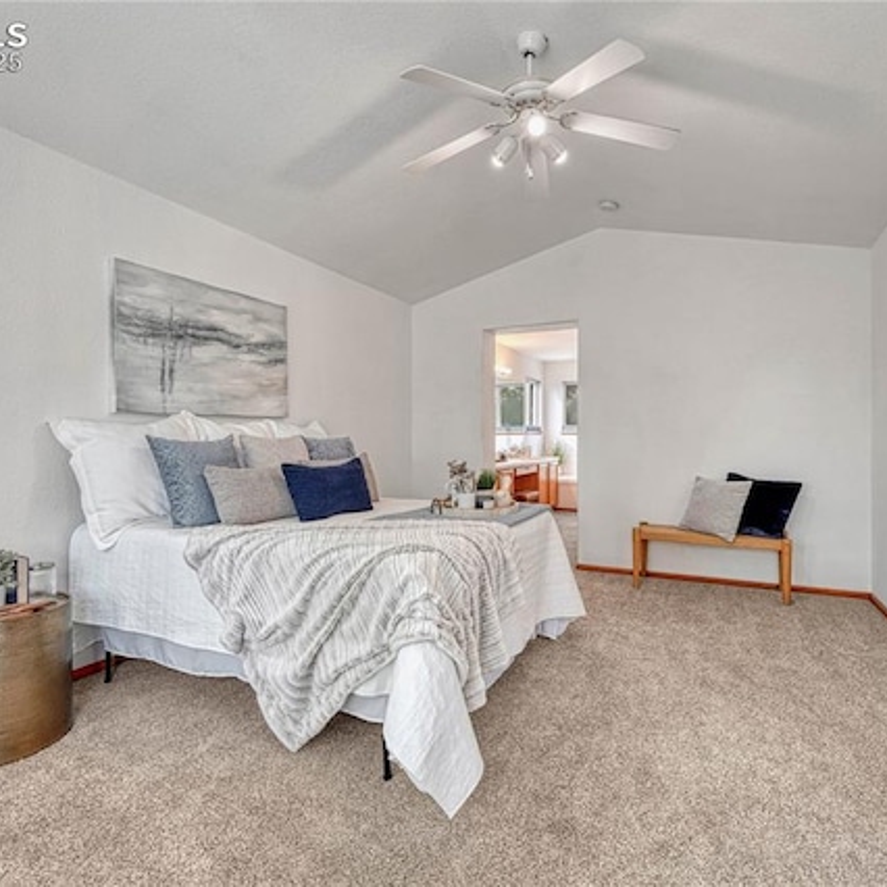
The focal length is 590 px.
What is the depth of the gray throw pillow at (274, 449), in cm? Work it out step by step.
Opposite edges: (240, 451), (308, 452)
True size ≈ 35.7 cm
Size in the image = sqrt((308 - 240)^2 + (452 - 451)^2) = 68 px
Depth = focal length * true size / size in the image = 590 * 35.7 / 68 = 309.8 cm
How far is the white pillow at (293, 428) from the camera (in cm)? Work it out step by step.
Opposite edges: (269, 429), (326, 429)
True size ≈ 36.5 cm
Size in the image = 326 - 269 = 57 px
Depth = focal length * true size / size in the image = 590 * 36.5 / 57 = 377.8 cm
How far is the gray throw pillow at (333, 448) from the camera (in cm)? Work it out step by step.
Opposite edges: (307, 449), (355, 448)
True size ≈ 29.4 cm
Size in the image = sqrt((355 - 307)^2 + (449 - 448)^2) = 48 px
Depth = focal length * true size / size in the image = 590 * 29.4 / 48 = 361.4 cm
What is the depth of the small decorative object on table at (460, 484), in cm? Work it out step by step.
Opposite edges: (461, 459), (461, 508)
True size ≈ 26.0 cm
Size in the image = 508 - 459 = 49 px
Depth = focal length * true size / size in the image = 590 * 26.0 / 49 = 313.1 cm
